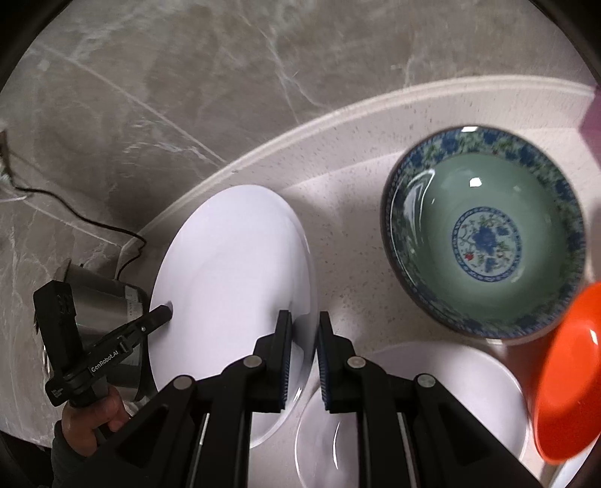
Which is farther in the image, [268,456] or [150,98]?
[268,456]

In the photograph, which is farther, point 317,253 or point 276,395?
point 317,253

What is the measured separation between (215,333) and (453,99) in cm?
28.4

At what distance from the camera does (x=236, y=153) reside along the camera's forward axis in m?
0.23

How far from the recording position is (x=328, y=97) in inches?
6.42

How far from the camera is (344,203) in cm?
21.8

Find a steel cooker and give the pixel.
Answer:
[101,323]

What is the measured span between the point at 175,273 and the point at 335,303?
160mm

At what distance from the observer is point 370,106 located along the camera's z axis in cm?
16.2

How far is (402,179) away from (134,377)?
0.43m

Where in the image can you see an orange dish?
[571, 375]

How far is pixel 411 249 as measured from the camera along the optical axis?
0.14m

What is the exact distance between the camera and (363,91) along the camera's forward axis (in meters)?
0.15

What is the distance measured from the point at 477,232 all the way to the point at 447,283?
0.157 feet

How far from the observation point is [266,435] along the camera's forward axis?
0.10m

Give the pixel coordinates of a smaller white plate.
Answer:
(483,397)

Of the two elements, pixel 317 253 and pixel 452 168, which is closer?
pixel 452 168

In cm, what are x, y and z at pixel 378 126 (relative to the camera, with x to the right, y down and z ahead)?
(7.0, -12.1, 17.6)

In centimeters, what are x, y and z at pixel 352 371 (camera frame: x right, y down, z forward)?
(1.8, 3.8, 7.1)

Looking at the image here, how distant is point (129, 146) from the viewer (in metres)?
0.19
